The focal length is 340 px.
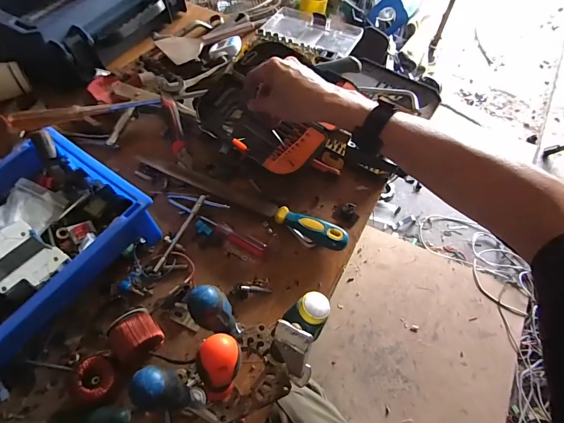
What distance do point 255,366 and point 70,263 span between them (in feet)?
0.810

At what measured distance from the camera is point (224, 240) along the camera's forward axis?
1.621ft

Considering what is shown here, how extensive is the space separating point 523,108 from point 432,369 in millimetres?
1451

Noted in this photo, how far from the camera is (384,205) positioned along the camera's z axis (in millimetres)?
1353

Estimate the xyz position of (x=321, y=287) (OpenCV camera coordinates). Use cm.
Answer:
(5.5, 10.5, 45.3)

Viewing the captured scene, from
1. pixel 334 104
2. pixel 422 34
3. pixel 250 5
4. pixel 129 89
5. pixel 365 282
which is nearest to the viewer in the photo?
pixel 334 104

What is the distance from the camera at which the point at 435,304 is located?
1112 mm

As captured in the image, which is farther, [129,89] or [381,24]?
[381,24]

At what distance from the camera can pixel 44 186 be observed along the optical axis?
18.63 inches

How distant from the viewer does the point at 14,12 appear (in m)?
0.620

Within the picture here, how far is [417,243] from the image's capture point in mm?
1273

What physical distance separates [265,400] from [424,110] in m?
0.524

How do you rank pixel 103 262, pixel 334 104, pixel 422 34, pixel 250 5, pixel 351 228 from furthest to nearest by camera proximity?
pixel 422 34
pixel 250 5
pixel 351 228
pixel 103 262
pixel 334 104

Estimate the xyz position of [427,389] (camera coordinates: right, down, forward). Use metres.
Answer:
(0.446, 0.547, 0.984)

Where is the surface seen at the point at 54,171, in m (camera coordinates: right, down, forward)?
(-0.315, -0.054, 0.485)

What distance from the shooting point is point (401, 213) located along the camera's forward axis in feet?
4.414

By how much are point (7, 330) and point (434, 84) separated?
1.717 metres

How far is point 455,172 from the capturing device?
0.330 meters

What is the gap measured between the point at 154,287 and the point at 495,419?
101.9 cm

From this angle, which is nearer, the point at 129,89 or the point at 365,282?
the point at 129,89

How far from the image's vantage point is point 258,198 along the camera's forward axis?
20.28 inches

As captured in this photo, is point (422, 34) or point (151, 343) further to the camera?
point (422, 34)

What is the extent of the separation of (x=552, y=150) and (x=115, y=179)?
5.613 ft
